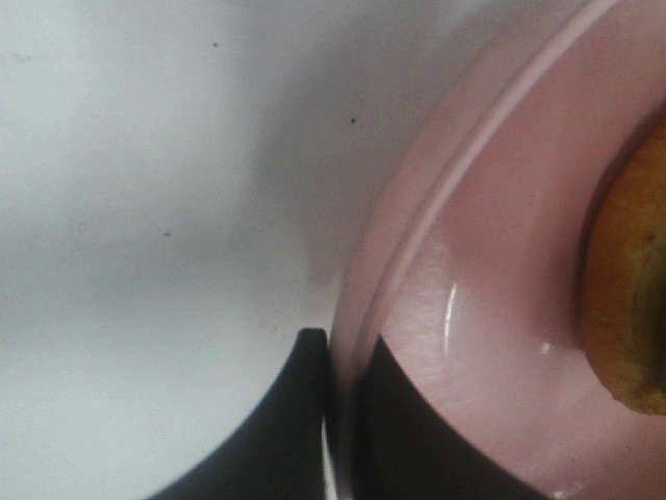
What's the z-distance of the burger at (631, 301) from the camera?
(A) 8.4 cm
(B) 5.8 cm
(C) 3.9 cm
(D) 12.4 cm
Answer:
D
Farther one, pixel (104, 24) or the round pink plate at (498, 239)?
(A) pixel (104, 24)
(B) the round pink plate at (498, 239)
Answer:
B
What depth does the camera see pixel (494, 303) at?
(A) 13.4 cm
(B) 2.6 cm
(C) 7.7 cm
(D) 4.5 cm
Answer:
A
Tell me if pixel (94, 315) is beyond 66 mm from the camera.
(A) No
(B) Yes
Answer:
B
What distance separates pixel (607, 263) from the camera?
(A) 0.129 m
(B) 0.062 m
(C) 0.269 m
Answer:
A
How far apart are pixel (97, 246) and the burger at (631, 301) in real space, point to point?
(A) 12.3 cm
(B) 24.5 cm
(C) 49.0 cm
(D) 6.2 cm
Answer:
A
